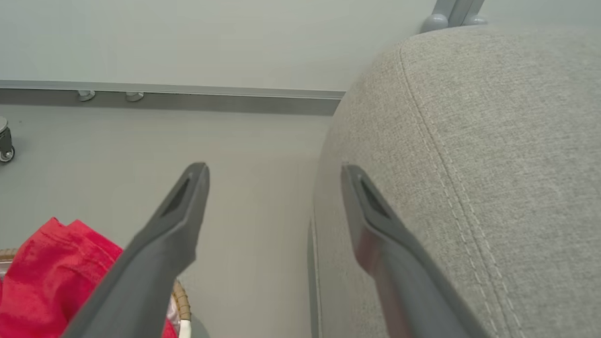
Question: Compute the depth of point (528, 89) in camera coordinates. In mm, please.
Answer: Around 216 millimeters

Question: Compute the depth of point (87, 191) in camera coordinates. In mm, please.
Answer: Around 531 millimeters

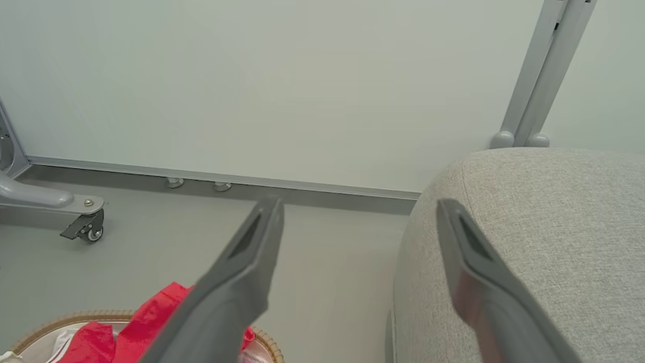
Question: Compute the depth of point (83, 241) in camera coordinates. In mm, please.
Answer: Around 749 millimeters

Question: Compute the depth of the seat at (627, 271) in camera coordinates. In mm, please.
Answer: Around 257 millimeters

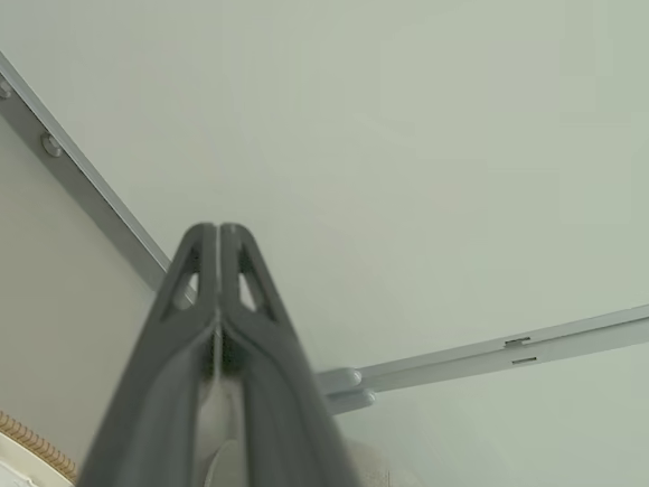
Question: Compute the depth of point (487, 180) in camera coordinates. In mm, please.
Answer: Around 712 millimeters

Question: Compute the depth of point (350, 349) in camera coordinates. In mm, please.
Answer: Around 930 millimeters

